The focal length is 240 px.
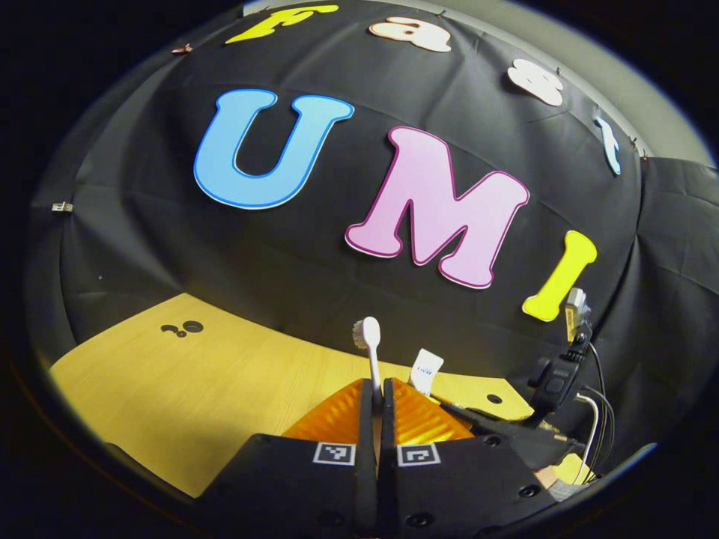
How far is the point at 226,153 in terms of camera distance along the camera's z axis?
386 millimetres

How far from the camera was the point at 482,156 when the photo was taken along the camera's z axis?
39.6 cm

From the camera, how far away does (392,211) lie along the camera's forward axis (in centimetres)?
43.7

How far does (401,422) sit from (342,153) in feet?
1.487

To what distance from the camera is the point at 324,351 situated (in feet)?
1.908

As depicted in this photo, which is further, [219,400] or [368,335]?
[219,400]

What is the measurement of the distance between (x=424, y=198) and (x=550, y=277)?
407 mm

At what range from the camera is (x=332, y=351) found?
59.6 centimetres

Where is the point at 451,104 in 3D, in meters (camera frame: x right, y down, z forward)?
(0.182, -0.401, 0.366)

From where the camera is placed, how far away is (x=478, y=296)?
505 millimetres

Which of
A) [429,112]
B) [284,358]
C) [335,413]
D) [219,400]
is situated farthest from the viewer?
[284,358]

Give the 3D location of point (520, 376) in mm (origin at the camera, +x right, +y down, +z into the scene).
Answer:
(555, 428, 621)

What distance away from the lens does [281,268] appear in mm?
499

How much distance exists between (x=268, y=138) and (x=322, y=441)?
0.509 metres

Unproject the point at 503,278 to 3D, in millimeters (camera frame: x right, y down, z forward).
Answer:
(330, 23, 481)

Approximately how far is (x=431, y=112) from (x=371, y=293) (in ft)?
1.511

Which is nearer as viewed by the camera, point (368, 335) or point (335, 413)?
point (335, 413)

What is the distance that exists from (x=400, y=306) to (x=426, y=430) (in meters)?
0.455

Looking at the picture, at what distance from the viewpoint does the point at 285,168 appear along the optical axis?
406mm

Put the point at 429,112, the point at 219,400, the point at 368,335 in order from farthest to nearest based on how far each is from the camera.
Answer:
the point at 429,112, the point at 219,400, the point at 368,335

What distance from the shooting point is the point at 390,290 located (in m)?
0.509

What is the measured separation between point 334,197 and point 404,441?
43.3cm

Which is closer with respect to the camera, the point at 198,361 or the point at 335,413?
the point at 335,413
